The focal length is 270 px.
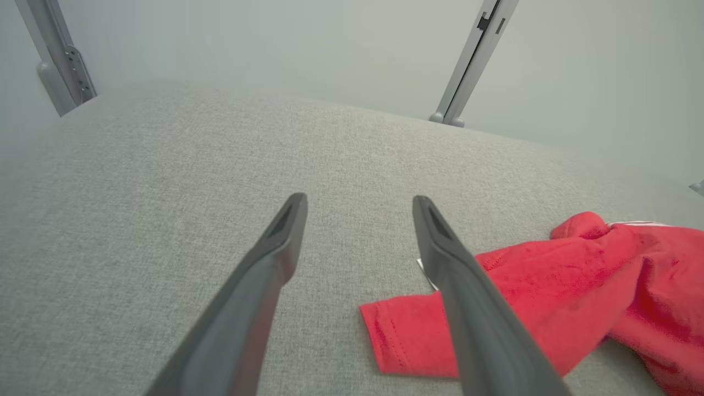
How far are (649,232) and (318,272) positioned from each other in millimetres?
265

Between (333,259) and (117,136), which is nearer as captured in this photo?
(333,259)

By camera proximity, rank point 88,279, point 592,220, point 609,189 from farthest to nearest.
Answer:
1. point 609,189
2. point 592,220
3. point 88,279

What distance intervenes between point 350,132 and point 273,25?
474 millimetres

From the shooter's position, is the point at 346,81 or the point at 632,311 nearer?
the point at 632,311

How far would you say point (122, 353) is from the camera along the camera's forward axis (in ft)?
0.44

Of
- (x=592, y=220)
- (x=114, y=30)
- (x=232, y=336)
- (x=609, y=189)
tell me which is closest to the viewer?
(x=232, y=336)

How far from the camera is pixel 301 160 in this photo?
0.27 m

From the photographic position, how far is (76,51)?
0.66 meters

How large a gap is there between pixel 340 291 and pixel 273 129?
203 millimetres

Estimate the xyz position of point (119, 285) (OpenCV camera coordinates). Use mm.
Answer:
(-143, 61, 158)

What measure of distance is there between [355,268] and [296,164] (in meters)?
0.12

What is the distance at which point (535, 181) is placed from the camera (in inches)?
13.19

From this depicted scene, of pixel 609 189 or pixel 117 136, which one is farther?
pixel 609 189

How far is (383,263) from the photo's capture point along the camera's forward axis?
20.3cm

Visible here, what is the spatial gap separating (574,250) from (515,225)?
0.06 meters

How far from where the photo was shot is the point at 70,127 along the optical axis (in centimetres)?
26.6

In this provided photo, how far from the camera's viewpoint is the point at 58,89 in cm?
57.5

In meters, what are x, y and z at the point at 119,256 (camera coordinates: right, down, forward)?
(-0.153, 0.046, 0.171)

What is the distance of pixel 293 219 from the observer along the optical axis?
0.292ft

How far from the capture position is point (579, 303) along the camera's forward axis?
170mm

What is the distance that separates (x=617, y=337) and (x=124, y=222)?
359 mm

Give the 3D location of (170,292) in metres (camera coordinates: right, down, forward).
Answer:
(-0.111, 0.066, 0.161)
